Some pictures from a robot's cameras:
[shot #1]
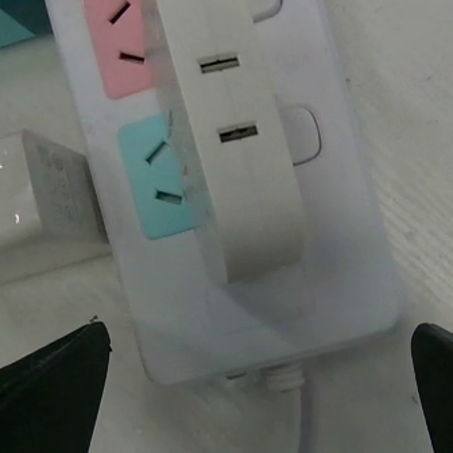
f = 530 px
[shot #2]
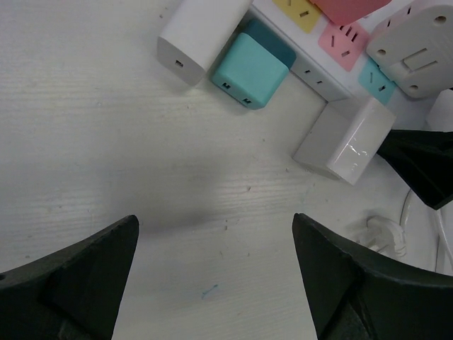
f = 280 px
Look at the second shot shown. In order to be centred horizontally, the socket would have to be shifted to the left.
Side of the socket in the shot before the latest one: left.
